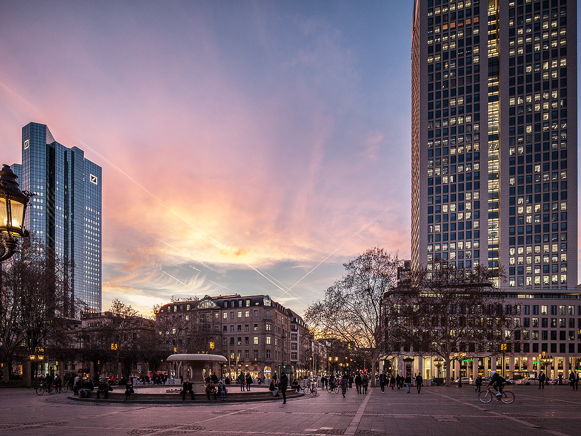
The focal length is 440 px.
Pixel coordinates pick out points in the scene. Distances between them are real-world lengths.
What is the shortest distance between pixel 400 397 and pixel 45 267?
41.9m

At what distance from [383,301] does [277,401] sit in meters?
37.2

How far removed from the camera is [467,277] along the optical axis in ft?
191

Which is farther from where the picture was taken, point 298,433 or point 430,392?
point 430,392

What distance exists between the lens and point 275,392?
3214 cm

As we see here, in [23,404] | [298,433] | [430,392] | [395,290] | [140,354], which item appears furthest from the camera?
[140,354]

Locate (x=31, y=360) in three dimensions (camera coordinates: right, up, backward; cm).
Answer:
(-3125, -1727, -5421)

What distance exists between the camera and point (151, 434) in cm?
1416

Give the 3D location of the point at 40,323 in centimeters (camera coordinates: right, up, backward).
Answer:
(-2962, -1249, -5316)

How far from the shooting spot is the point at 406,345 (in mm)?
61902

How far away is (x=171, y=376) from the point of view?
70334 millimetres

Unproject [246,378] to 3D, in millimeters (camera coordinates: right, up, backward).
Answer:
(-3921, -14513, -40258)

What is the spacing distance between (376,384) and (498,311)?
21.4 meters

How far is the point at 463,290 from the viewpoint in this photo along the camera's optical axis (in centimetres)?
5863

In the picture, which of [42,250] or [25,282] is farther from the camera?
[42,250]

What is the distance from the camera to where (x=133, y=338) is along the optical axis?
220 ft

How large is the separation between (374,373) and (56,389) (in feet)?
115

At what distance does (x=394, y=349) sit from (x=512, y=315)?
111ft

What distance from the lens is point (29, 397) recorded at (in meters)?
34.3

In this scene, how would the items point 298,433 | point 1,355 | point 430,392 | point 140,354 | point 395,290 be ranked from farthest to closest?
point 140,354 > point 395,290 > point 1,355 > point 430,392 > point 298,433

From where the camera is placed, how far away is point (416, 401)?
97.8 ft

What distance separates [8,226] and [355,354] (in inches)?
2264

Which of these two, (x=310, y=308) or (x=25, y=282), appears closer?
(x=25, y=282)
